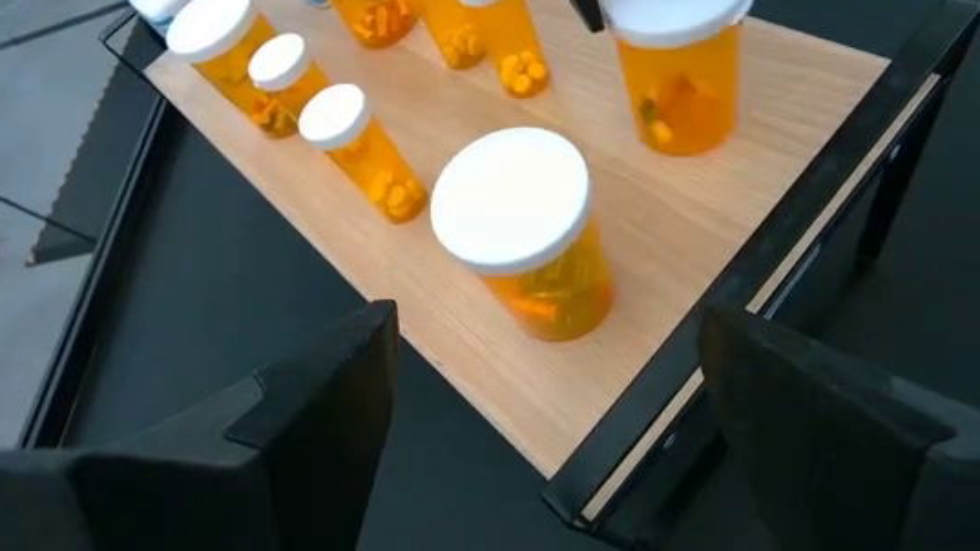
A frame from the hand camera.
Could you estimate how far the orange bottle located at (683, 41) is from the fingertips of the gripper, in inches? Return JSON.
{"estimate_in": 4.4}
